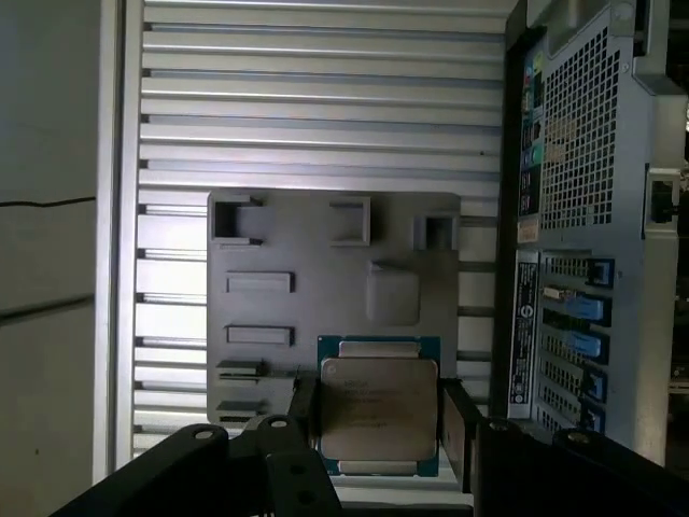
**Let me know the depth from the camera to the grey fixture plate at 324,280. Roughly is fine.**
37cm.

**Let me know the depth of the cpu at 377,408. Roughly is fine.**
16cm.

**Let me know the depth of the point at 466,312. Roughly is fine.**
37cm.

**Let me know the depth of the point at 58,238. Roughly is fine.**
121cm.

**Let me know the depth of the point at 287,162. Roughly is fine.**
37cm.

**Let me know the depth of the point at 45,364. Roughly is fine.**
123cm.

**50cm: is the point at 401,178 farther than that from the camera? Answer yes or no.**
No.

